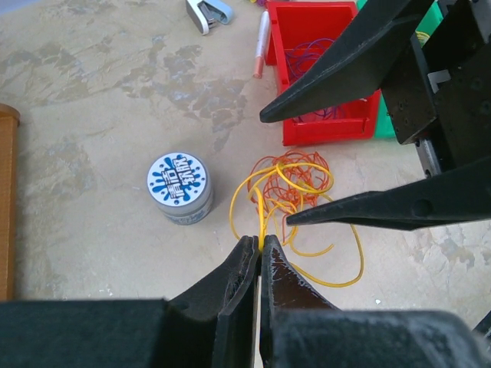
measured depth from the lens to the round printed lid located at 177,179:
34 centimeters
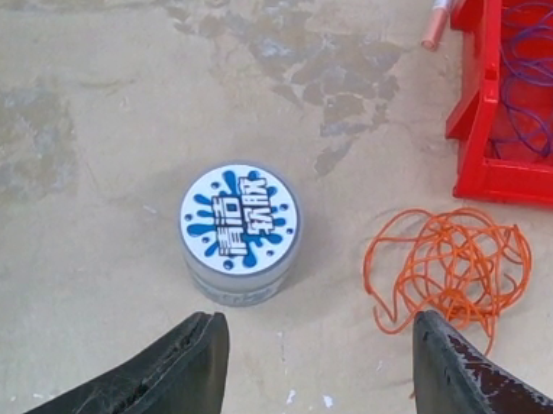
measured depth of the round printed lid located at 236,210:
32 centimeters
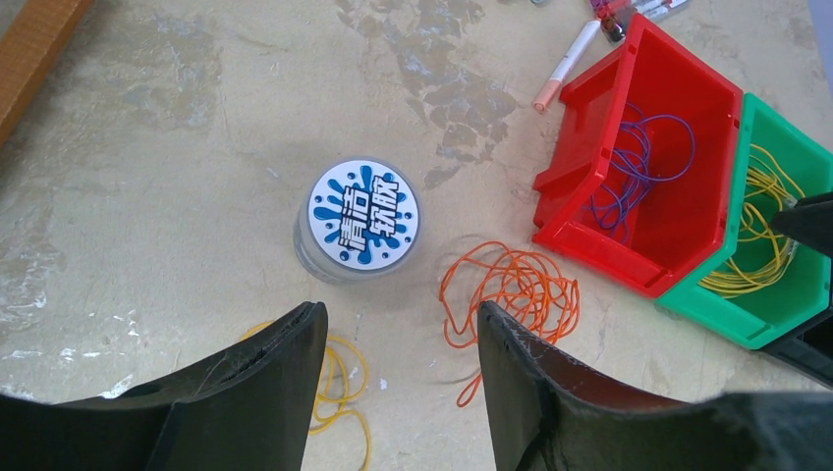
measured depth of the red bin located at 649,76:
34 centimeters
